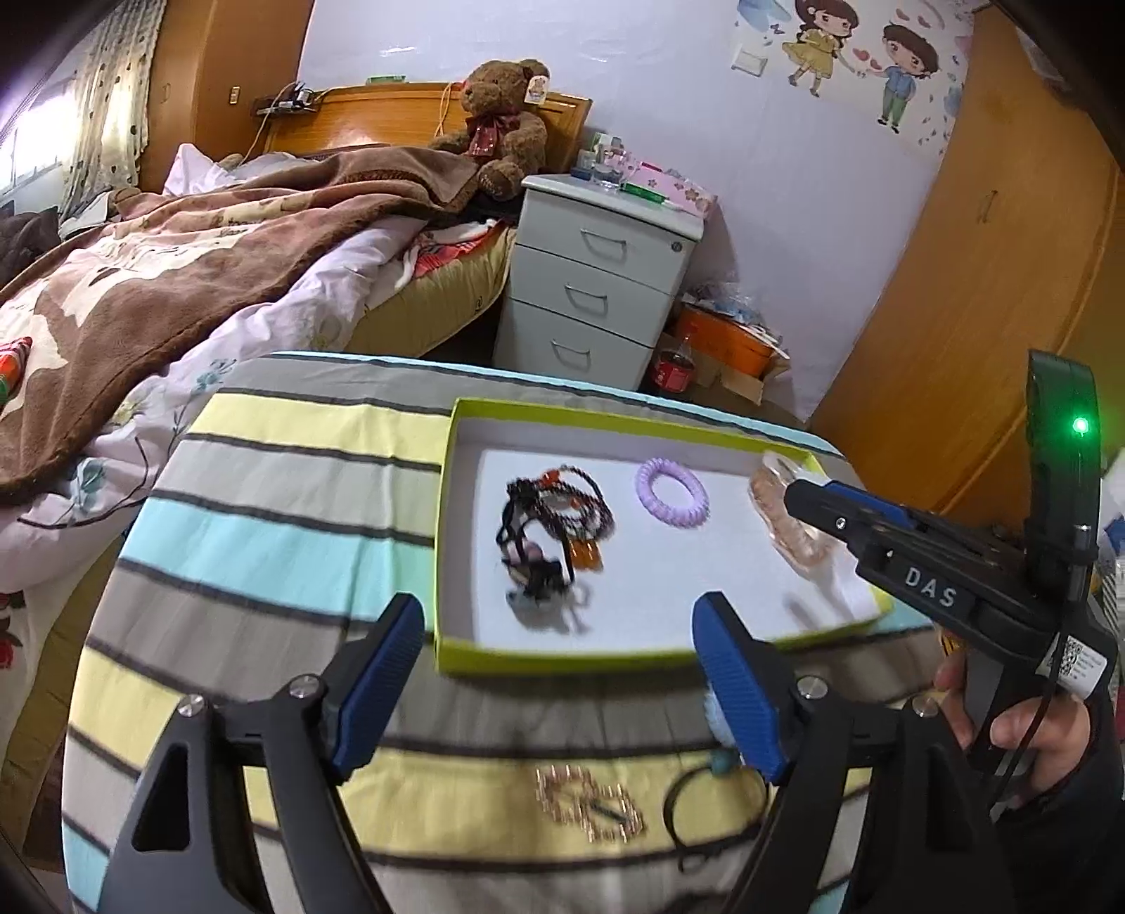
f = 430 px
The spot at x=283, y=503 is 0 in above the tabletop.
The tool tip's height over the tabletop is 3 in.
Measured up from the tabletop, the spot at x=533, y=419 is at 1 in.
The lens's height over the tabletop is 7 in.
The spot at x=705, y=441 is 1 in above the tabletop.
